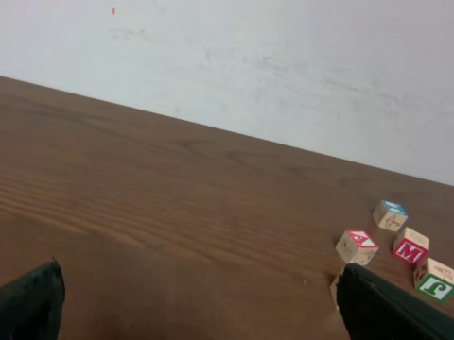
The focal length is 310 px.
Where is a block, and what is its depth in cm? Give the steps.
Location: (436, 281)
Edges: (428, 296), (443, 264)
Size in the image = √((443 - 428)² + (296 - 264)²) = 35 px
Physical size ≈ 4.0 cm
Distance from the camera = focal length · physical size / size in the image = 310 · 4.0 / 35 = 35.4 cm
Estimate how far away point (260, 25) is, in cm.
51.1
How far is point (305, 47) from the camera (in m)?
0.524
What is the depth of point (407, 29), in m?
0.497
